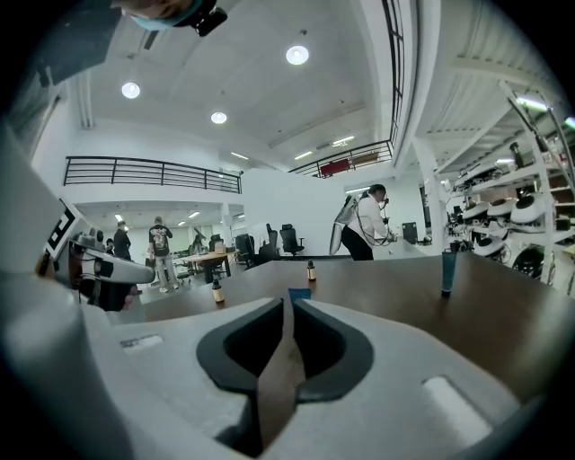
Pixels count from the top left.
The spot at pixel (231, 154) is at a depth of 5.7 m.
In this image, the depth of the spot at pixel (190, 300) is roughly 0.4 m.
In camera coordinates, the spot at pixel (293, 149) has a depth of 7.5 m.
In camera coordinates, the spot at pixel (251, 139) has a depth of 6.1 m.
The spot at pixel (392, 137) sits 3.4 m from the camera.
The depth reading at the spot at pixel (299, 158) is 8.3 m.
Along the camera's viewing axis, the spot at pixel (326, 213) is 3.7 m out.
